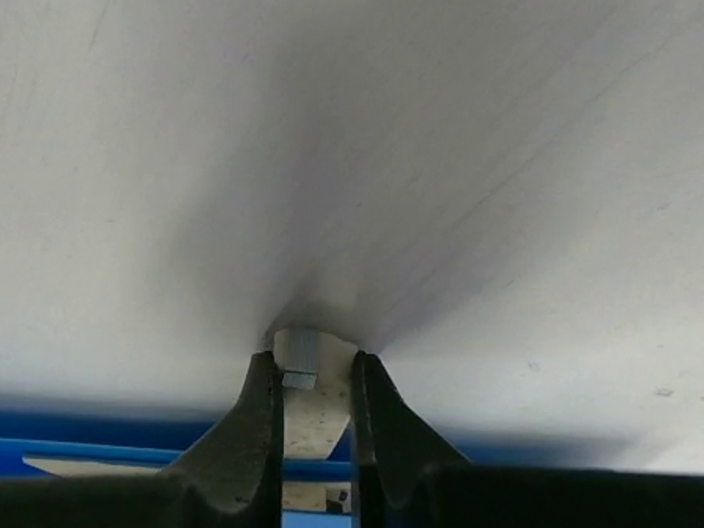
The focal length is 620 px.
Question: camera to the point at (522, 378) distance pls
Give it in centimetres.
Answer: It's roughly 16.4 cm from the lens.

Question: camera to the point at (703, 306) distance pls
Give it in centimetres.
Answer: It's roughly 14.2 cm from the lens.

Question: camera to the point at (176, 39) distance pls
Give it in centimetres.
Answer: It's roughly 9.6 cm from the lens.

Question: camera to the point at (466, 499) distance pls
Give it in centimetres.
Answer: It's roughly 3.8 cm from the lens.

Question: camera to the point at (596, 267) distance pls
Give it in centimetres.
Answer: It's roughly 13.3 cm from the lens.

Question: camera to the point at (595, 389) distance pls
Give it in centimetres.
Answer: It's roughly 16.8 cm from the lens.

